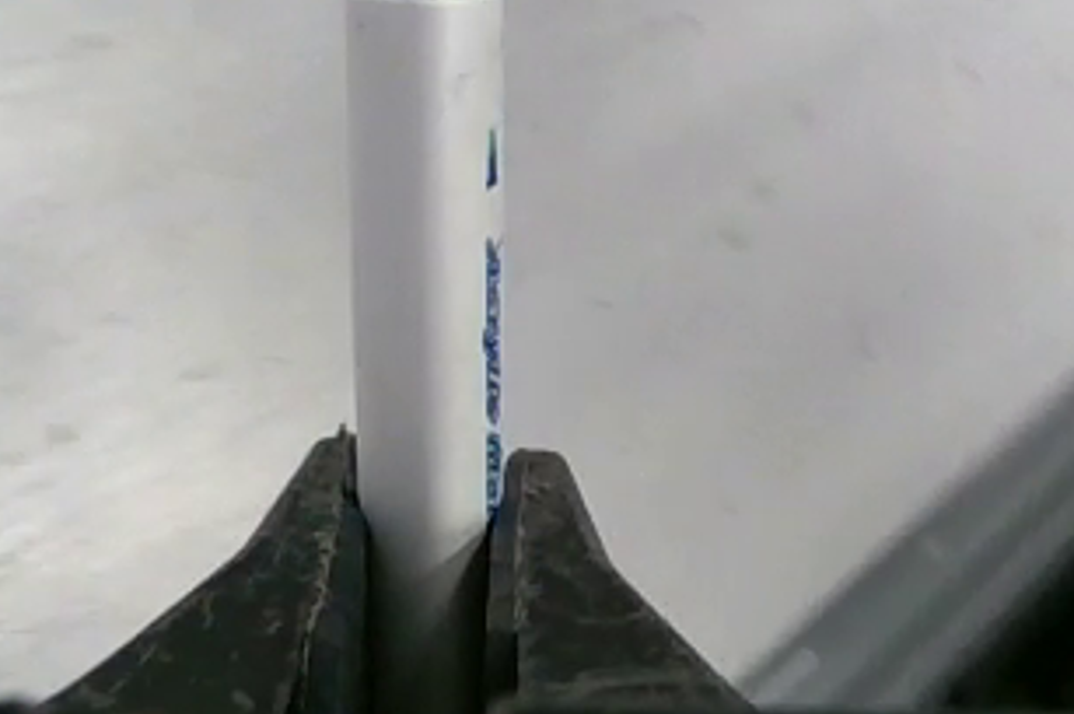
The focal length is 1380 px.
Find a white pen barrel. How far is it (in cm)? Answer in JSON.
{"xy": [425, 50], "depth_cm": 10.3}
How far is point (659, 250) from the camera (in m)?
0.334
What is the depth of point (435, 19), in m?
0.103
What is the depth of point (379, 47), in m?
0.105
